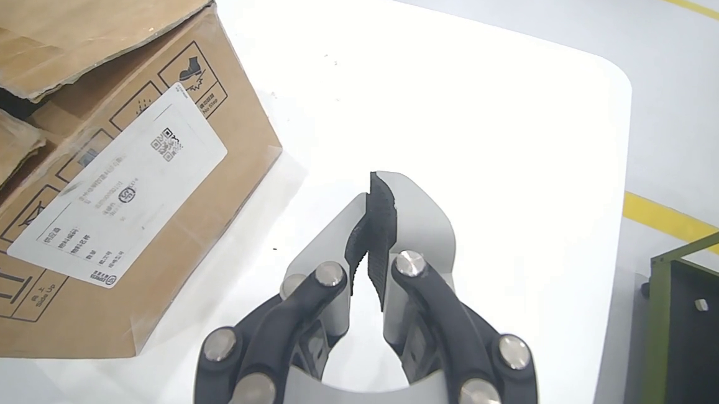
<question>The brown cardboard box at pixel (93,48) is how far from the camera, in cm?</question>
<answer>16.1 cm.</answer>
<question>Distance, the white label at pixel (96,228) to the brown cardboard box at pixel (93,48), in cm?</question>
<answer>10.5 cm.</answer>
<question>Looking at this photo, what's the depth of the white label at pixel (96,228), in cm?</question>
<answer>17.6 cm.</answer>
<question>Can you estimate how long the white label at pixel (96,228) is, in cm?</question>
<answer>12.8 cm.</answer>
